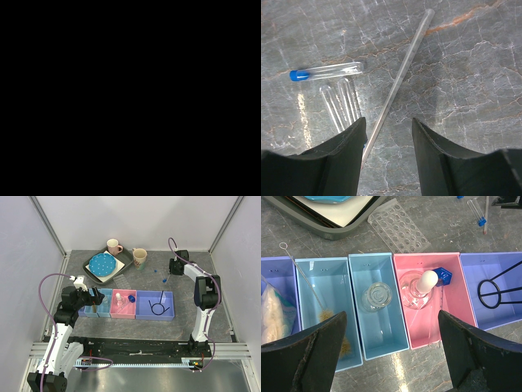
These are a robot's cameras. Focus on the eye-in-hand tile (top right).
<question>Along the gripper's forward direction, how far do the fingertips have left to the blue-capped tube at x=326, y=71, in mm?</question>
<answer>60 millimetres</answer>
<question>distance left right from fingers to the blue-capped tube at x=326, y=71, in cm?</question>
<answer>7.1 centimetres left</answer>
